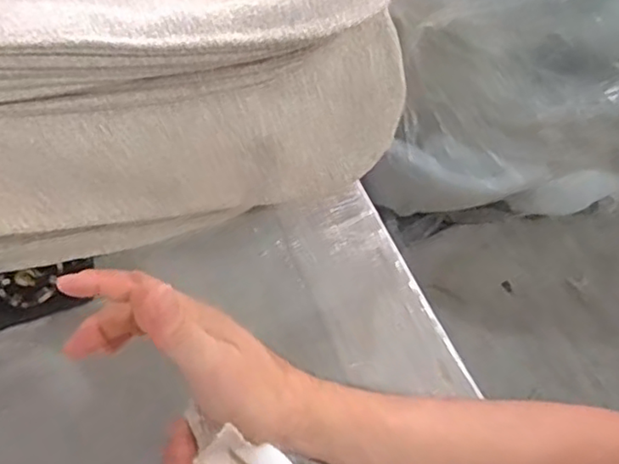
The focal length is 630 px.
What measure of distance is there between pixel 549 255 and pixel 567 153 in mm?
335

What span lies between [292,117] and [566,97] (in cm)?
77.6

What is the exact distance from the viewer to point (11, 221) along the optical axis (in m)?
0.463

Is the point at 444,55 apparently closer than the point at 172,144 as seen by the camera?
No

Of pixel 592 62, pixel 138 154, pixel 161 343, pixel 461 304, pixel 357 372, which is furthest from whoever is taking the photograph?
pixel 461 304

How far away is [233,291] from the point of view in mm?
625

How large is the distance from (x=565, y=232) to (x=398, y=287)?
945 millimetres

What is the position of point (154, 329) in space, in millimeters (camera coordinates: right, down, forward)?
(-87, 52, 363)

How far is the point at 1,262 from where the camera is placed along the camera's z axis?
1.905 feet

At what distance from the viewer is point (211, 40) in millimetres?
406

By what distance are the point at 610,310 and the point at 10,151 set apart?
1364mm

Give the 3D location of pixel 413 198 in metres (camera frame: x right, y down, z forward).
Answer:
(0.221, -0.074, 1.324)

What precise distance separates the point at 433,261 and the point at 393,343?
81.3 cm

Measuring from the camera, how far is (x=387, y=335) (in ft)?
2.039

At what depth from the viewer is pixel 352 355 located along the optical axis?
0.610 meters

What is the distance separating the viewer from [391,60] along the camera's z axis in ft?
1.741

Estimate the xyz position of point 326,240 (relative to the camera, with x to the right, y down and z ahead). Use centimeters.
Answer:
(1.7, 0.6, 64.1)

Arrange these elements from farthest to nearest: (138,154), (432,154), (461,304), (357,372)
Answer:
(461,304) → (432,154) → (357,372) → (138,154)

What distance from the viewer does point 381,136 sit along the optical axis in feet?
1.815

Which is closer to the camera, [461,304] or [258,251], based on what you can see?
[258,251]

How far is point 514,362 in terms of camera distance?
4.621 ft

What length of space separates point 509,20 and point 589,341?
756mm

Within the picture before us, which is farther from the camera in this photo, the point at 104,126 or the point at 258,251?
the point at 258,251
